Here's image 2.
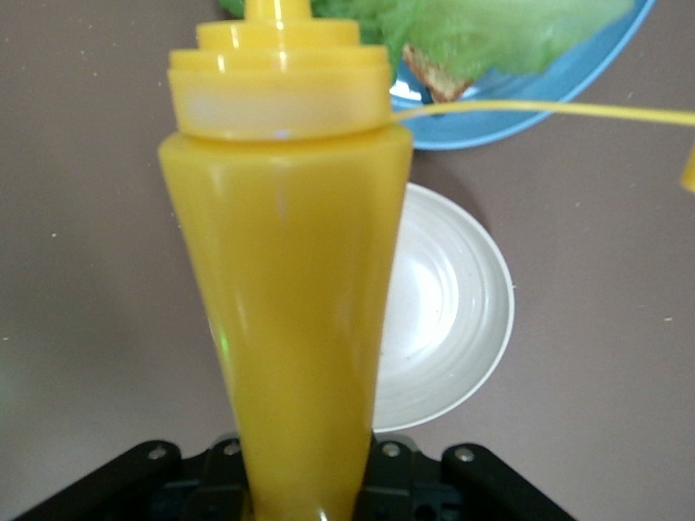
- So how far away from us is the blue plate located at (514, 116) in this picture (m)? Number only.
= 0.222
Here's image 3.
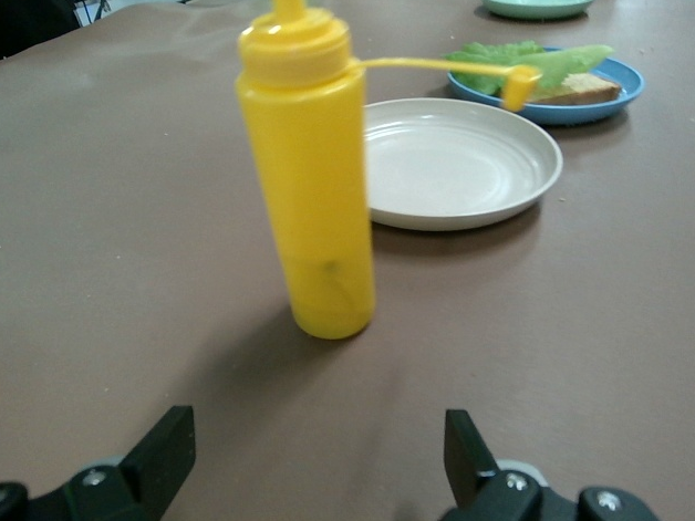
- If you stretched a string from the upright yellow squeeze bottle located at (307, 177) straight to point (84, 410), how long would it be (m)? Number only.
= 0.157
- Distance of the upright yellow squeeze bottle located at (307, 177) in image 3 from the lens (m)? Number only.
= 0.169
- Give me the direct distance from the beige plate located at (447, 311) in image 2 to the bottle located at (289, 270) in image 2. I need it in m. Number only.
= 0.240
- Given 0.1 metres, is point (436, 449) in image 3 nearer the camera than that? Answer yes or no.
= No
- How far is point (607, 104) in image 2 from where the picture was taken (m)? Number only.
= 0.238
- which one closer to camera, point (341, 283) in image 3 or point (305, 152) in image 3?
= point (305, 152) in image 3
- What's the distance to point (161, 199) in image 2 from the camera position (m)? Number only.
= 0.276
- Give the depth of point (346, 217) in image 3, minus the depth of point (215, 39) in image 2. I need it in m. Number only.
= 0.124
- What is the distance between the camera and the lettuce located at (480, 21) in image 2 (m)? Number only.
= 0.185
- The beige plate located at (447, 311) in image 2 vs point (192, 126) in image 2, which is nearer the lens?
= point (192, 126) in image 2
